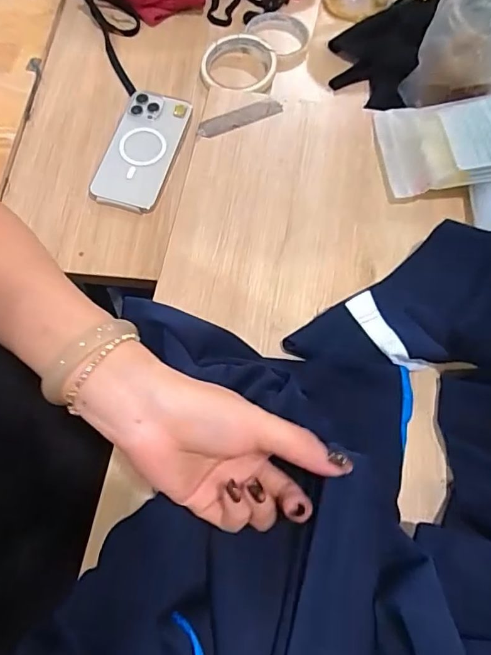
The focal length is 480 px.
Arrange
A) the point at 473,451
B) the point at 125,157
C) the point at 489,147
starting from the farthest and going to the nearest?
the point at 125,157, the point at 489,147, the point at 473,451

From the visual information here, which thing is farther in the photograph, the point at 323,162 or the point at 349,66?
the point at 349,66

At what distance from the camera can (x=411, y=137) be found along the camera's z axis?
0.503 meters

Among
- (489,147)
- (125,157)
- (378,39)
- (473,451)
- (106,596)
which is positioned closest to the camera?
(106,596)

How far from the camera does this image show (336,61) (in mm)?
613

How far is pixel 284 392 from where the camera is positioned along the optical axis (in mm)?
371

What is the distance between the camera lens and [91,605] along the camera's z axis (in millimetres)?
323

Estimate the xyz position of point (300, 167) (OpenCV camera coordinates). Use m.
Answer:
(0.055, -0.172, 0.502)

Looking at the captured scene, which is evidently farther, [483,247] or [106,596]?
[483,247]

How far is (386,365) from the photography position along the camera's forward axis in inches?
16.62

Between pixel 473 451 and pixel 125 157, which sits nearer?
pixel 473 451

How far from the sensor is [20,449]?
0.416 m

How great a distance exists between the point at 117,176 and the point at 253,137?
0.158 metres

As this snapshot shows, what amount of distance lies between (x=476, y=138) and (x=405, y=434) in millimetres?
294

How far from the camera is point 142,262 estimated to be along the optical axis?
487mm

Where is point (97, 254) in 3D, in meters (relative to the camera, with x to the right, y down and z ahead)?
(-0.159, -0.080, 0.488)

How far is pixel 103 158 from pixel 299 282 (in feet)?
0.889

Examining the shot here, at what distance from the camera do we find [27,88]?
546mm

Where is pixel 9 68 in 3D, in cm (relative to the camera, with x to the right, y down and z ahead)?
(-30.1, -33.0, 54.6)

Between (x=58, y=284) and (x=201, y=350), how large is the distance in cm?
13.2

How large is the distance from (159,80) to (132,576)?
540mm

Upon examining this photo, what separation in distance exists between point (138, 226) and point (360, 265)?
23.0 cm

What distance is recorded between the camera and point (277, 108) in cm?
52.7
